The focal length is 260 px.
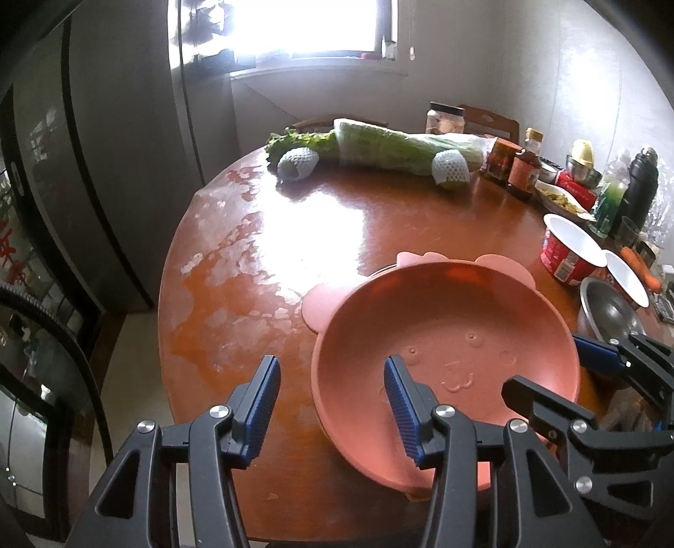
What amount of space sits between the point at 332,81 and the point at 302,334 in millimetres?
1368

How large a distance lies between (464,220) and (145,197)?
959 mm

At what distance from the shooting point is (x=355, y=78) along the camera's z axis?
0.98 metres

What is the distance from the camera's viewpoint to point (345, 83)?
99.9 centimetres

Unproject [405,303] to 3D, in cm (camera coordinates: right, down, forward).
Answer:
(4.6, 0.6, 16.2)

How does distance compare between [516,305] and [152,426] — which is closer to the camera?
[152,426]

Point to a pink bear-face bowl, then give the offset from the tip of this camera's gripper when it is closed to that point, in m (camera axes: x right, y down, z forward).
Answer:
[447, 337], offset (0.072, -0.007, 0.022)

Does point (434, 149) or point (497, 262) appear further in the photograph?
point (434, 149)

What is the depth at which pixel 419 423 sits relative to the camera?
7.3 centimetres

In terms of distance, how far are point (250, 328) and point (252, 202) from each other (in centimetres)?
21.6

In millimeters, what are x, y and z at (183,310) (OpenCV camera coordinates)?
(-135, 14, 201)

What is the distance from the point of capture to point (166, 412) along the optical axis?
78.8cm

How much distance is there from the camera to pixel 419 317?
161mm

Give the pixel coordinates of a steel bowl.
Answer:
(611, 316)

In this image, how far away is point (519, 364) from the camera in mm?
130

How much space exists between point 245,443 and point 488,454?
7.9 centimetres

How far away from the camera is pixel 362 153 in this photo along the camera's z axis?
1.272 feet

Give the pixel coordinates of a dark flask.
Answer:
(640, 186)

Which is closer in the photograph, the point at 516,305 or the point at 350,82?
the point at 516,305

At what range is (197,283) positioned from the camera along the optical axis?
225mm
